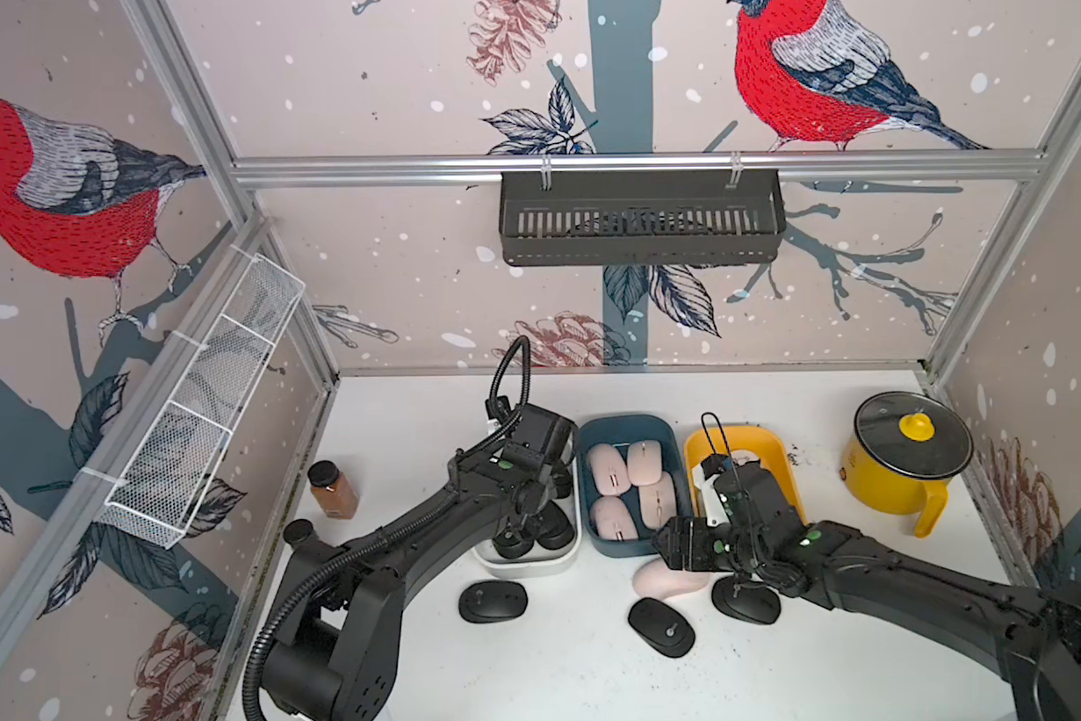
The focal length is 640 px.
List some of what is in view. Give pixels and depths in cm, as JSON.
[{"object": "brown spice bottle", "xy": [337, 494], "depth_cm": 97.8}, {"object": "black hanging wire basket", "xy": [610, 218], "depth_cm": 106.9}, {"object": "yellow pot with black lid", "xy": [901, 457], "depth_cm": 95.1}, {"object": "white wire mesh shelf", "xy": [158, 495], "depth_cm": 73.3}, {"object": "black mouse", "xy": [480, 601], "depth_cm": 90.4}, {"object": "dark spice bottle", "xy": [297, 533], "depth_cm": 89.3}]
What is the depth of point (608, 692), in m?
0.847
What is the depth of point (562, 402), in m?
1.245
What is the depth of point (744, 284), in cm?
114.7
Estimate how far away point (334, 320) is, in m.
1.190
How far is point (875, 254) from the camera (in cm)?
109.0
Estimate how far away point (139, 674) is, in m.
0.780
